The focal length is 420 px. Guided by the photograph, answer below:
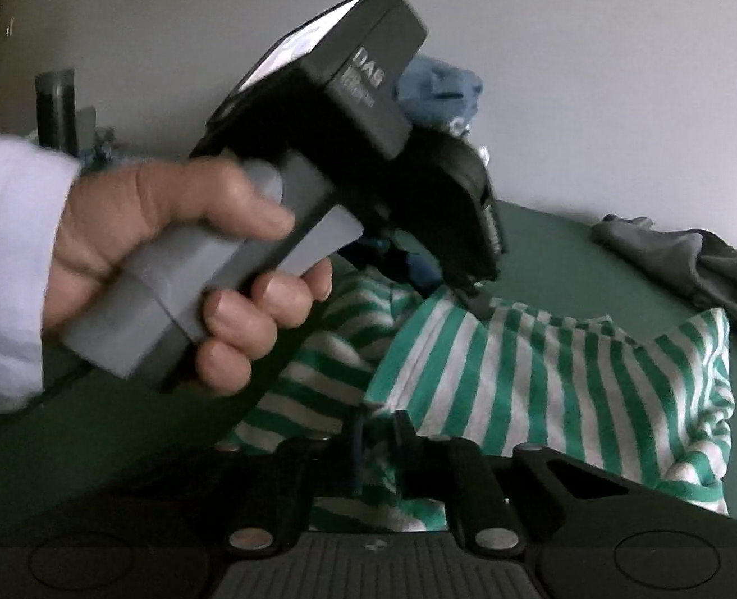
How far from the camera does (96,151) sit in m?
0.660

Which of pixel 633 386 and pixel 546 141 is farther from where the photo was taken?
pixel 546 141

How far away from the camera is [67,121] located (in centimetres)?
43.5

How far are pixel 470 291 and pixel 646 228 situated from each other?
1.339 feet

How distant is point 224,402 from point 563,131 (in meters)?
0.564

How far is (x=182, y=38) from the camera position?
27.17 inches

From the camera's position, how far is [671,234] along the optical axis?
449 mm

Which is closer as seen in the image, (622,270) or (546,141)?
(622,270)

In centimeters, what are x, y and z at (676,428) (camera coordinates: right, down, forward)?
(16.4, 6.7, 17.2)

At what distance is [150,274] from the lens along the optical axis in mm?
125

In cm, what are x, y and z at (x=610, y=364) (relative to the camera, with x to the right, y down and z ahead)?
(14.9, 3.9, 22.4)

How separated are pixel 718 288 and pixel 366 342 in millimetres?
433

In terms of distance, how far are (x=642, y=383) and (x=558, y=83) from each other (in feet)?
1.574

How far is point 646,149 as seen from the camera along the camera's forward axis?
1.582ft

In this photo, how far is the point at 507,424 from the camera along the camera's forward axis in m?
0.185

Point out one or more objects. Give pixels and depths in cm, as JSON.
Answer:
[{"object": "striped garment", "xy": [545, 377], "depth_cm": 21.9}]

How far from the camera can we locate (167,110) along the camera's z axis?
78.4cm

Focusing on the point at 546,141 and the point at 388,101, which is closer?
the point at 388,101
